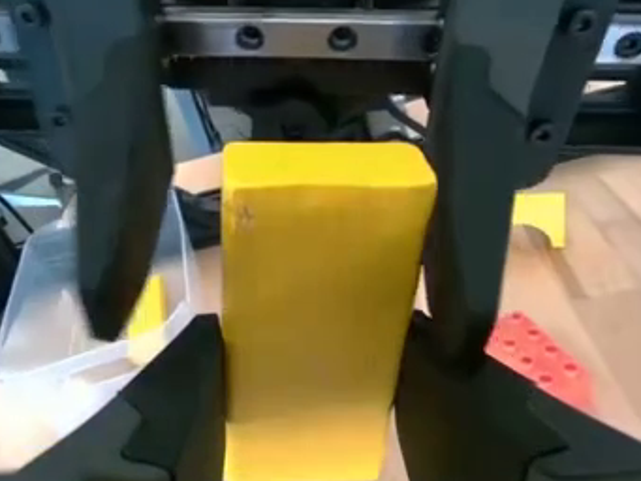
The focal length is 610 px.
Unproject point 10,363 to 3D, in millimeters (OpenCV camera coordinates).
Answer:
(-223, 88, 412)

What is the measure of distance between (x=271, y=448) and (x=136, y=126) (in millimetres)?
59

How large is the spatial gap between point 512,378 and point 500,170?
0.03 metres

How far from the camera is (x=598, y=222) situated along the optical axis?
0.49m

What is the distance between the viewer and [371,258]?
0.09 meters

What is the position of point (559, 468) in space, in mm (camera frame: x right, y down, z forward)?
(23, 22, 61)

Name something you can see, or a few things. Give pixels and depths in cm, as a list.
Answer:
- yellow block [328, 301]: 9.1 cm

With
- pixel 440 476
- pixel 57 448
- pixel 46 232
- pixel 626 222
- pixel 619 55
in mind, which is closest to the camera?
pixel 57 448

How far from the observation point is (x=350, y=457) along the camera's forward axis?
108 millimetres

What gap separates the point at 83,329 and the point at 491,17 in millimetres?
483

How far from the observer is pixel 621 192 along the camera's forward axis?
510mm

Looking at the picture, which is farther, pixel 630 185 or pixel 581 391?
pixel 630 185

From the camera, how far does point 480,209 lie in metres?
0.09

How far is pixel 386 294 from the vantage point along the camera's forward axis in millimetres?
92

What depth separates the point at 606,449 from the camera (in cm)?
6.5

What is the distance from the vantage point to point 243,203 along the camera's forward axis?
0.08 metres

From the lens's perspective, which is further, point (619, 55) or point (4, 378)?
point (4, 378)

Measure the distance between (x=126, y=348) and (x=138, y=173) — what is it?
310 mm
